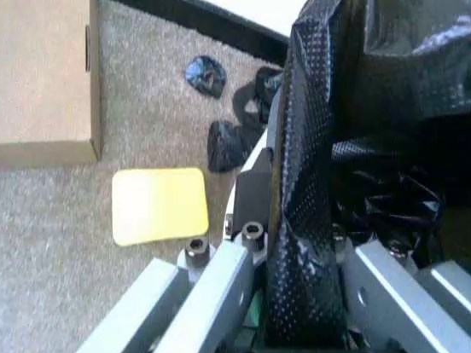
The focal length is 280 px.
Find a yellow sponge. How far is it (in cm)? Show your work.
Position in the image: (158, 204)
Edges: (112, 207), (205, 204)
Size in the image = √((205 − 112)² + (207 − 204)²) = 93 px
Physical size ≈ 11.1 cm
Distance = focal length × physical size ÷ size in the image = 280 × 11.1 ÷ 93 = 33.4 cm
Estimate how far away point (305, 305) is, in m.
0.083
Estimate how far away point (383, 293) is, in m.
0.073
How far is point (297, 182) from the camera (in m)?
0.089
